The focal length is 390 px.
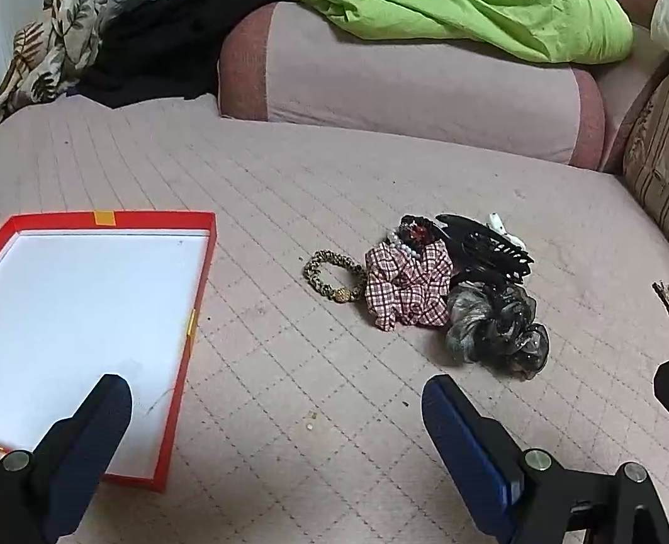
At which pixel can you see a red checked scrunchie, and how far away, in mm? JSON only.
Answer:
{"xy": [408, 285], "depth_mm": 331}

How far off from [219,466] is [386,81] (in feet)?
2.062

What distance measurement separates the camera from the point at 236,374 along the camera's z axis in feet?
0.919

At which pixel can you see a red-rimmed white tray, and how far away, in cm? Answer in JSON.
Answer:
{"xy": [180, 348], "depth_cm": 28.2}

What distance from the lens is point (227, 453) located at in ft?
0.762

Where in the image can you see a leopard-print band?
[333,276]

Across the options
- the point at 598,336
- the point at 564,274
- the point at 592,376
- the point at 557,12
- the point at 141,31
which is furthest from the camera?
the point at 141,31

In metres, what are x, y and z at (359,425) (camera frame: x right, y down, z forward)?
(0.020, 0.109, 0.262)

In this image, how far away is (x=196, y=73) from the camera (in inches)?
26.07

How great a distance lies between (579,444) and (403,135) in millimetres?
554

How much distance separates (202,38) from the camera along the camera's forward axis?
0.606 m

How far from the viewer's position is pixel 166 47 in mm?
603

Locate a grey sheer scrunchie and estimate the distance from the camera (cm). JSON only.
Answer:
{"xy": [495, 332], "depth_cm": 28.1}

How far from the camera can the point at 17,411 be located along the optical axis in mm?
205

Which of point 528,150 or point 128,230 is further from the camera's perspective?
point 528,150

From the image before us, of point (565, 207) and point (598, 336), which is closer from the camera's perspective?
point (598, 336)

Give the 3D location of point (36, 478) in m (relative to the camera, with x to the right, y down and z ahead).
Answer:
(-0.060, 0.044, 0.054)

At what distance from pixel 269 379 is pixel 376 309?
10.5cm

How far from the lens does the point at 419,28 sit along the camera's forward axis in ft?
1.846

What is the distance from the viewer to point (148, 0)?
591 millimetres

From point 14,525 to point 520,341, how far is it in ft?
1.030
